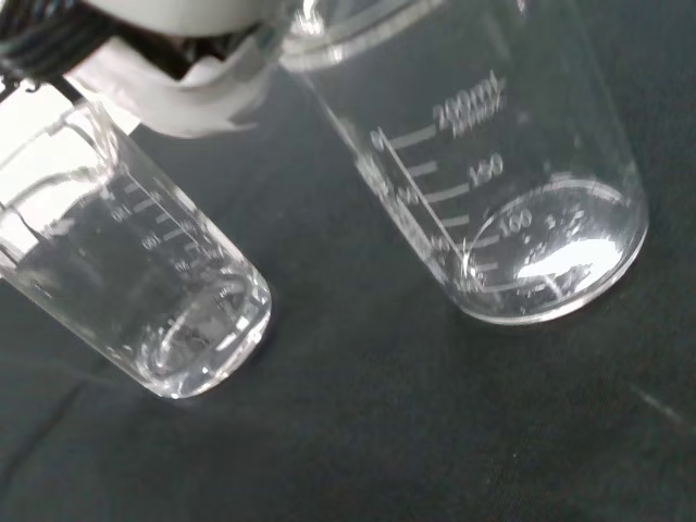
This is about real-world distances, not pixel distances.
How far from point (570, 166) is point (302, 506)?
0.390ft

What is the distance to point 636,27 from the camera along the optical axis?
275mm

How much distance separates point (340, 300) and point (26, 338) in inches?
8.98

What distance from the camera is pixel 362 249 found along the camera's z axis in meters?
0.268

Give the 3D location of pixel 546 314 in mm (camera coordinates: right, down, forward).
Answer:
(55, 15, 189)

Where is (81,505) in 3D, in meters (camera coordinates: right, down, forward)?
(-0.100, 0.090, 0.248)

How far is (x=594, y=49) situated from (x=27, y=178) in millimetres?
225

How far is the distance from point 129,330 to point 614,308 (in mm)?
163

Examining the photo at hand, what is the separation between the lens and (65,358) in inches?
13.38

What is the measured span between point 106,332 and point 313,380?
7.6cm

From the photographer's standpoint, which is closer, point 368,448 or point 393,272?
point 368,448

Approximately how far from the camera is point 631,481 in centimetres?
14.8

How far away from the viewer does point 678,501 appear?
13.9 cm

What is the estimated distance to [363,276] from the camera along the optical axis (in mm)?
254

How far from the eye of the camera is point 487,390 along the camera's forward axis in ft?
0.609

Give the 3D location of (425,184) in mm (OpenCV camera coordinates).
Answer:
(18, -19, 163)

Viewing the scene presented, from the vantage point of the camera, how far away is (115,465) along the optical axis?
0.253 m

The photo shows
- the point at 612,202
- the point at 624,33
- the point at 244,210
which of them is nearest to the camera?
the point at 612,202

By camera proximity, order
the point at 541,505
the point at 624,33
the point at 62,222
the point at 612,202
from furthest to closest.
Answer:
the point at 624,33, the point at 62,222, the point at 612,202, the point at 541,505

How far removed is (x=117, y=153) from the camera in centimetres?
22.1

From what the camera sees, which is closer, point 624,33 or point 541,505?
point 541,505

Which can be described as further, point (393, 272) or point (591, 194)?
point (393, 272)

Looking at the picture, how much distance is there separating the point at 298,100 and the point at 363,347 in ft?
0.801
